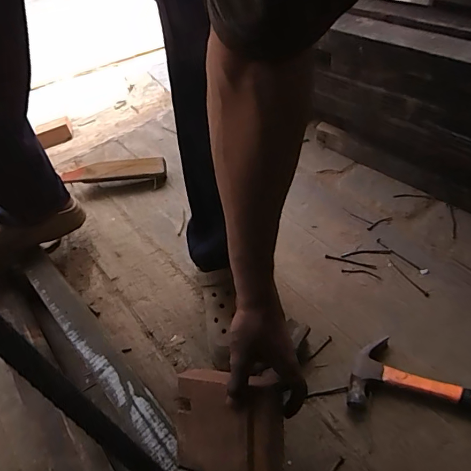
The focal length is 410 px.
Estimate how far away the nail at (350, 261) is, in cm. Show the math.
Edges: (324, 256), (377, 268)
Actual size ≈ 10.6 cm
Size in pixels = √((377 − 324)² + (268 − 256)²) = 54 px
Distance = focal length × actual size / size in pixels = 410 × 10.6 / 54 = 80.5 cm
